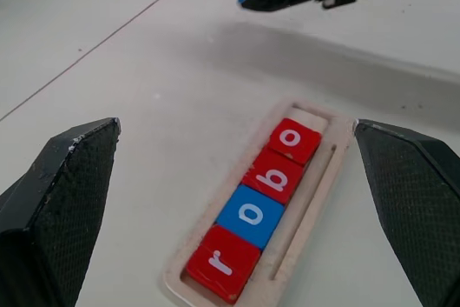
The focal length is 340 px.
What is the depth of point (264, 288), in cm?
17.3
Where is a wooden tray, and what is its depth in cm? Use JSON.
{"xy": [267, 283], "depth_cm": 17.5}
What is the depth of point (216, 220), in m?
0.196
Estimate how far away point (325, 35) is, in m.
0.337
